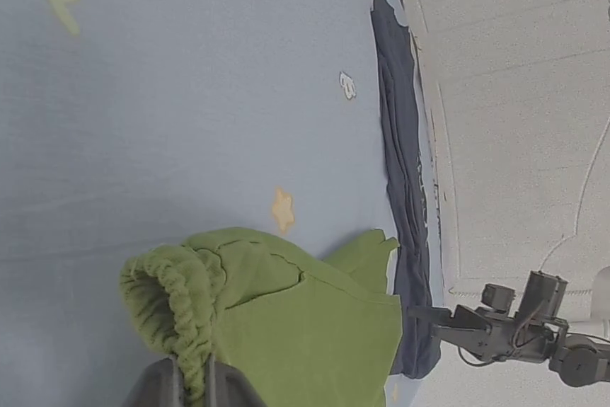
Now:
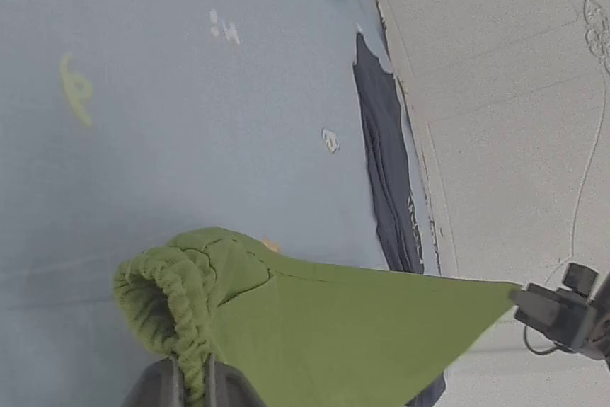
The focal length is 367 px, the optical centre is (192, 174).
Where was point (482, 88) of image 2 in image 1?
[498, 51]
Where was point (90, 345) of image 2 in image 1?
[68, 311]
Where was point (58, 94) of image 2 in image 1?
out of view
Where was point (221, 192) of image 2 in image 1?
[232, 130]
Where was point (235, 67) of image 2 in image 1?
out of view
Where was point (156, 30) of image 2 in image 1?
out of view
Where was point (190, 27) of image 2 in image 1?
out of view
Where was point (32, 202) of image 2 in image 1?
out of view
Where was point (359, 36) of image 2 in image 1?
out of view
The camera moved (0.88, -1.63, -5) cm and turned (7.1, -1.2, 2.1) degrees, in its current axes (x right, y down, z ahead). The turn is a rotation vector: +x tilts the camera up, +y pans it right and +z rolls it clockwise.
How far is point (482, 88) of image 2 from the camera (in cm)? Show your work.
Same point in image 1: (498, 51)
Lens distortion: too large to triangulate
Estimated depth ≈ 76.3 cm
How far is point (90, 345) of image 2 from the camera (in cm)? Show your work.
Same point in image 1: (68, 311)
Lens distortion: too large to triangulate
Estimated depth ≈ 20.5 cm
